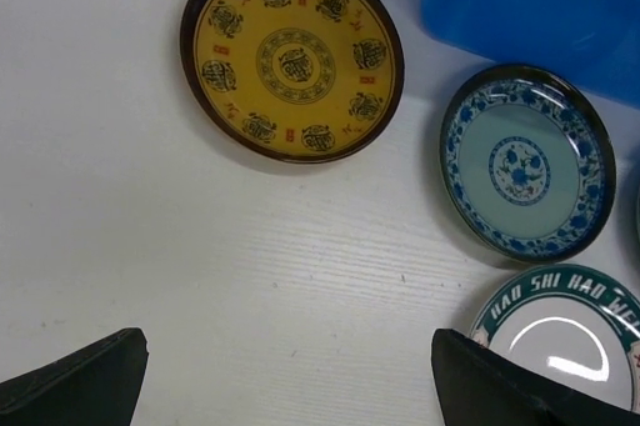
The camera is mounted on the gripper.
* **the plate at pixel (293, 60) depth value (cm):** 32.9
* **the plate at pixel (293, 60) lateral position vs fingertips (cm; use signs: + is right):** -0.8
